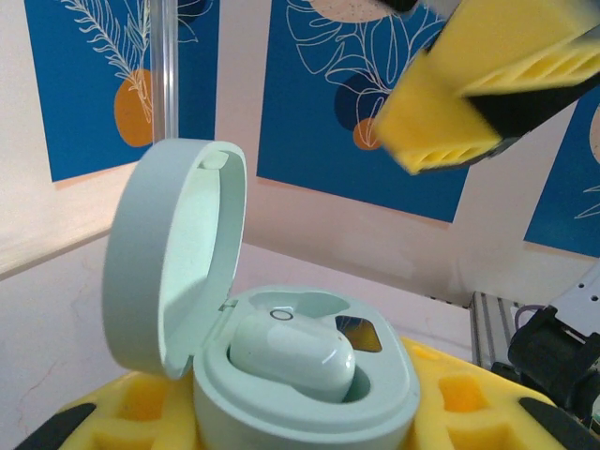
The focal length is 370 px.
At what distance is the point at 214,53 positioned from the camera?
760mm

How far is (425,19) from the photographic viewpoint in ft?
1.995

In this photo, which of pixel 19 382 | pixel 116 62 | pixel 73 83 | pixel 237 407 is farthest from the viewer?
pixel 116 62

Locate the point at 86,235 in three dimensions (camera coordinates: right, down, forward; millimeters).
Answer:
(-428, 23, 732)

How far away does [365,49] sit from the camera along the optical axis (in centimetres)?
65.6

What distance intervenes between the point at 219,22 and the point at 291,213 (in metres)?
0.415

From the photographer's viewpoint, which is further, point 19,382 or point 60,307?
point 60,307

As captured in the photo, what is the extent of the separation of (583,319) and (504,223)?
1.108 ft

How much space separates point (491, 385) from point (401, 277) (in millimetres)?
724

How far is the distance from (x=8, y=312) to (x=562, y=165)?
0.872 m

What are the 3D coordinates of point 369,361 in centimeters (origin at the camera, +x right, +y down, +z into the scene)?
(1.4, 2.8, 7.4)

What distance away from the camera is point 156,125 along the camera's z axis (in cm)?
83.2

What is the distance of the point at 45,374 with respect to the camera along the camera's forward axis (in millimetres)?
423

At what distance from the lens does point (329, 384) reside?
6.7 centimetres

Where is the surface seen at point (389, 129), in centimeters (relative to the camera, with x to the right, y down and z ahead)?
(3.4, -3.7, 14.3)

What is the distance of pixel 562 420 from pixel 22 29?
72.9cm

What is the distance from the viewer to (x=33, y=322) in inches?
19.54

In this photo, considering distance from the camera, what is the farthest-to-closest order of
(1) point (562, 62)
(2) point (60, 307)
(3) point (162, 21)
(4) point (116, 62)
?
(3) point (162, 21)
(4) point (116, 62)
(2) point (60, 307)
(1) point (562, 62)

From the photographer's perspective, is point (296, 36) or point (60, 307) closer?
point (60, 307)

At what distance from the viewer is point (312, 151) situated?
29.59 inches

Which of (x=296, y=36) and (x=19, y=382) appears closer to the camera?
(x=19, y=382)

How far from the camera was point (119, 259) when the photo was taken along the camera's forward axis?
0.063m

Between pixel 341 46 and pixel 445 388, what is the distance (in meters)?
0.695
